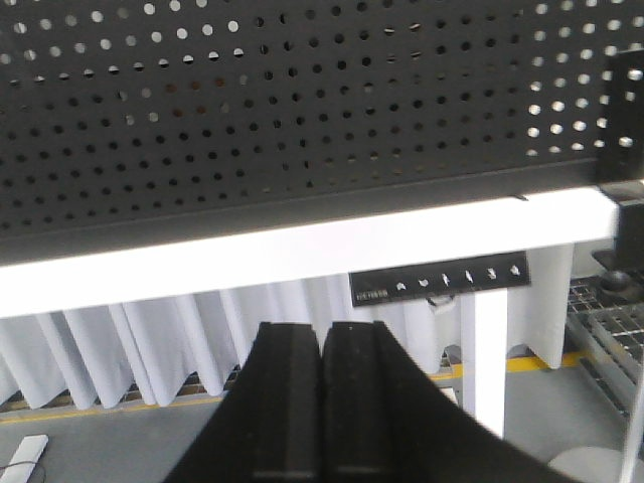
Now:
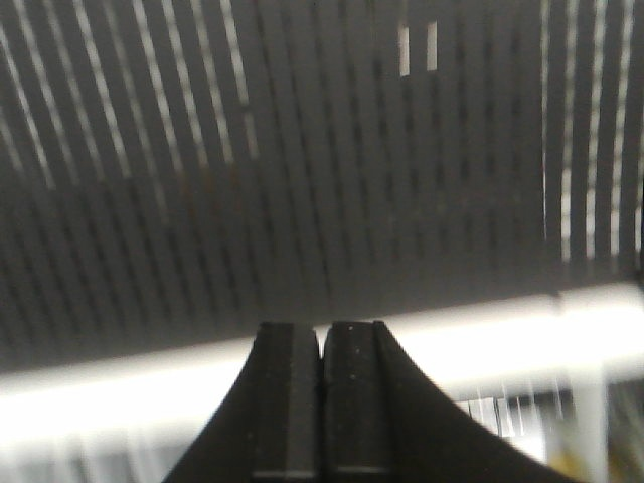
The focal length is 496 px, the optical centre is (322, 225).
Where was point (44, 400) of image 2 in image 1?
[38, 265]
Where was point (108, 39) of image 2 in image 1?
out of view
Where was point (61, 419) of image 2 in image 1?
[56, 281]
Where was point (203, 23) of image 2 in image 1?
out of view
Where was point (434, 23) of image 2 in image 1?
out of view
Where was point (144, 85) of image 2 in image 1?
out of view
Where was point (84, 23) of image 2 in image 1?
out of view
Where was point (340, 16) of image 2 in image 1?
out of view
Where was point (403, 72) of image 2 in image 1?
out of view
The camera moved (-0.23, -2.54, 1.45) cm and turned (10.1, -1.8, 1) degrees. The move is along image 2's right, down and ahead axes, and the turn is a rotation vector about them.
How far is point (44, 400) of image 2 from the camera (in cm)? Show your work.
In image 1: (38, 265)
Lens distortion: small
Corrected for the turn = (38, 265) rotated by (-10.1, 1.8, -1) degrees = (51, 359)
Shift in y = 359 - 400 = -41 px
Pixels from centre = 359 - 225 = 134 px
Depth = (focal length * move down - pixels from centre * move ahead) / shift = (496 * (-2.54) - 134 * 1.45) / (-41) = (-1259.84 - 194.3) / (-41) = -1454.14 / (-41) = 35.5 cm
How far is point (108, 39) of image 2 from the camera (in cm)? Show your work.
In image 1: out of view, so can't triangulate
Estimated depth ~ 28.6 cm
